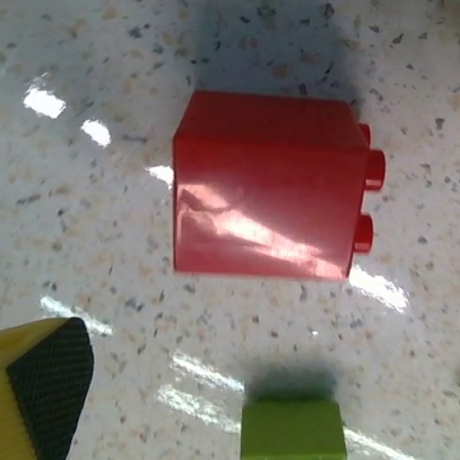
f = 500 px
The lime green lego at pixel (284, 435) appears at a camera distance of 15.0cm.
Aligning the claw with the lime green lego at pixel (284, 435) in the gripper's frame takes 0.4cm to the left and 6.9cm down.
